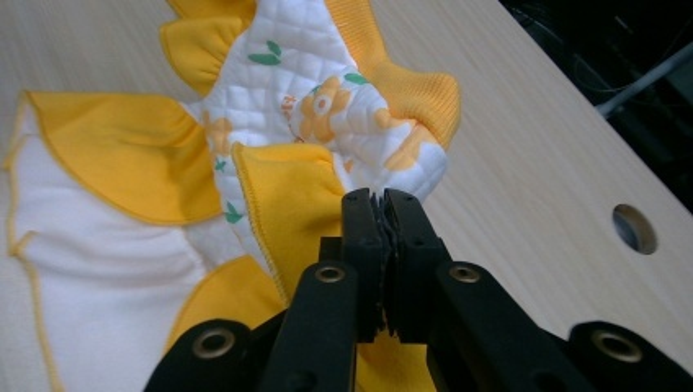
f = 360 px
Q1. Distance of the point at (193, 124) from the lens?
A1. 23.5 centimeters or so.

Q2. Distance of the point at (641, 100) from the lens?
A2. 157.3 centimeters or so.

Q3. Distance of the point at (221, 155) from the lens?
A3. 16.3 centimeters or so.

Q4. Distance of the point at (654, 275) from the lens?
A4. 30.9 centimeters or so.

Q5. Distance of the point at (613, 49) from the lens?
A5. 164.7 centimeters or so.

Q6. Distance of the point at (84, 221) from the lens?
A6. 19.5 centimeters or so.

